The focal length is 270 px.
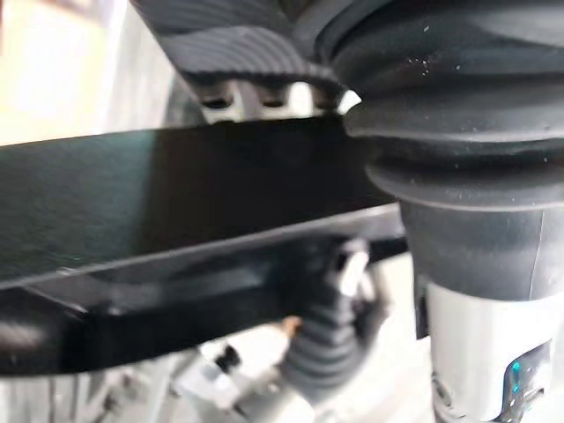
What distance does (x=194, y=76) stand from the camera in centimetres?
9.7

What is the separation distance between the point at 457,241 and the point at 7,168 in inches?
6.20

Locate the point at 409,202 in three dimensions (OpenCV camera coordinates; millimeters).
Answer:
(32, -5, 73)

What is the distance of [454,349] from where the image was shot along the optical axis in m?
0.09

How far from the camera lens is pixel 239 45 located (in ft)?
0.27

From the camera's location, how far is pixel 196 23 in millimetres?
75

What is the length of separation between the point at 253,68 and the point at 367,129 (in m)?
0.05

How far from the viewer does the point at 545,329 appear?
8.4cm

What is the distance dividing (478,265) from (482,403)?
59mm

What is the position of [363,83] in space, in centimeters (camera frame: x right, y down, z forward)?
(1.7, -3.3, 6.5)

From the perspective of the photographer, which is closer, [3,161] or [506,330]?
[506,330]

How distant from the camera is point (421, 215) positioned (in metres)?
0.07

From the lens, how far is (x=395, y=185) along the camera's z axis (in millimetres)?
70

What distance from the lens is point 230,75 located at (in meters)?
0.10

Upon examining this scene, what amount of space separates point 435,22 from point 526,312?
0.08m

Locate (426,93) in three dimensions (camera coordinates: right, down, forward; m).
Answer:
(0.027, -0.025, 0.053)

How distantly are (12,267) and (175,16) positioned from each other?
0.314ft

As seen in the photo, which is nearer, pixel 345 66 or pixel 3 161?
pixel 345 66

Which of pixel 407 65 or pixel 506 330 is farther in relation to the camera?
pixel 506 330

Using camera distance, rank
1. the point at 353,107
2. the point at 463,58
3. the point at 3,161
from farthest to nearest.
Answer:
the point at 3,161, the point at 353,107, the point at 463,58

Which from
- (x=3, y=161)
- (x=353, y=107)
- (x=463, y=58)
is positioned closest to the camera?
(x=463, y=58)

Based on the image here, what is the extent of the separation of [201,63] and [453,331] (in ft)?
0.39

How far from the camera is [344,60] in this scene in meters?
0.06
